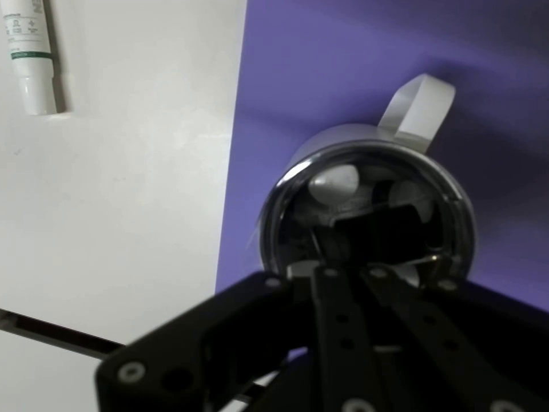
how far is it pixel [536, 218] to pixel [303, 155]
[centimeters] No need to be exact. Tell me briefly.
Best guess: 17 centimetres.

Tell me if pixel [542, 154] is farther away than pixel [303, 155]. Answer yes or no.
yes

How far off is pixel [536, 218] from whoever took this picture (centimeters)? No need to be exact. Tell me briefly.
Around 26 centimetres.

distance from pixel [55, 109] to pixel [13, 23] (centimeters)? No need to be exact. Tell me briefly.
About 5 centimetres apart.

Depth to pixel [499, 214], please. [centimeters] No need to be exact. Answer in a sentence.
It's 26 centimetres away.

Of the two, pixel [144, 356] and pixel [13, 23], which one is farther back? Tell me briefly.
Looks like pixel [13, 23].

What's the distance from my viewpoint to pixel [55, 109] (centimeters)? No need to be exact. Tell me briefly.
Around 27 centimetres.

